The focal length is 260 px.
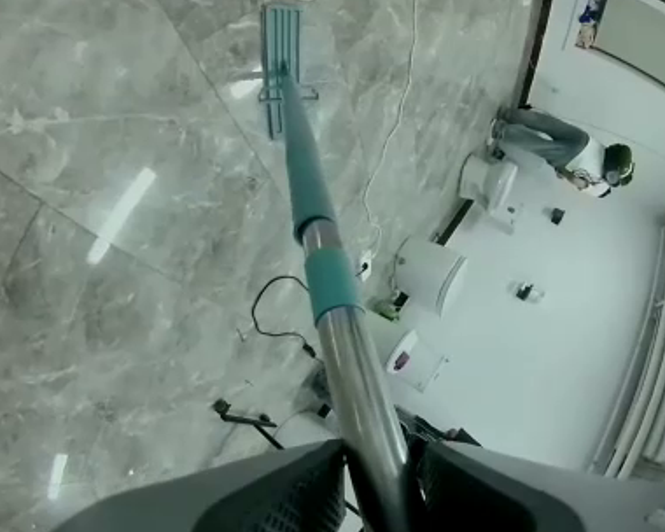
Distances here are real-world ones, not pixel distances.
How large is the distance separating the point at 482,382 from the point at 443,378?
37.1 cm

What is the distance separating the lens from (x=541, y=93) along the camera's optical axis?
244.3 cm

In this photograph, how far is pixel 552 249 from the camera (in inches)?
90.66

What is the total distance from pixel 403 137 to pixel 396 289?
1421 millimetres

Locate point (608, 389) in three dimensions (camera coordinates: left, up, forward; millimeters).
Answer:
(-2613, -1076, 1498)

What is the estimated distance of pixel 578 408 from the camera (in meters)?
1.551

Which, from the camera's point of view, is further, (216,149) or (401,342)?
(401,342)

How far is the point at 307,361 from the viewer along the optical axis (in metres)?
1.577

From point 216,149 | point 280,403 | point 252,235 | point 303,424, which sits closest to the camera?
point 216,149

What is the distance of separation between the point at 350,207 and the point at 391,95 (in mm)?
507

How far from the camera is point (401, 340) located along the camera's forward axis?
169.9 centimetres

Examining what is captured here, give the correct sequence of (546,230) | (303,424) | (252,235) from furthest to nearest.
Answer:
(546,230)
(303,424)
(252,235)

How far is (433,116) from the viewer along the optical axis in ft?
4.465

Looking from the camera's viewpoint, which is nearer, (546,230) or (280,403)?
(280,403)

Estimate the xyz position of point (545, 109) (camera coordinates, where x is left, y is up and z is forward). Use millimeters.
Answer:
(-2529, 2148, 2548)

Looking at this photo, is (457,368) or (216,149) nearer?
(216,149)

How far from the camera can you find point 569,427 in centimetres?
150.8

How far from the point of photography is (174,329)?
0.753m

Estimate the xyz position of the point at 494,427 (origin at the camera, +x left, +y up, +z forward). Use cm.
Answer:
(-142.8, -142.8, 178.3)

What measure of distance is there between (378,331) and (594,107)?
359.5cm

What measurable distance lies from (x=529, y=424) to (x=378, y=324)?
173.6 centimetres

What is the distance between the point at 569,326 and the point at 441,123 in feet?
7.331

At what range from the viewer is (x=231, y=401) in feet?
3.724
